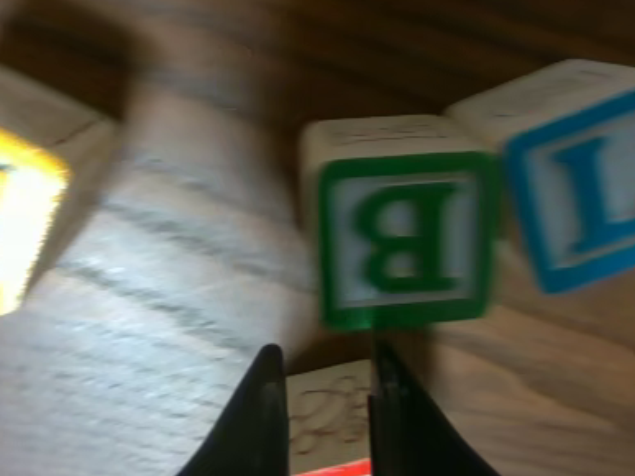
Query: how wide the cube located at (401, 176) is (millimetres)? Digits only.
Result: 30
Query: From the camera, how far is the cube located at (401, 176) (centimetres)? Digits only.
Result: 8.3
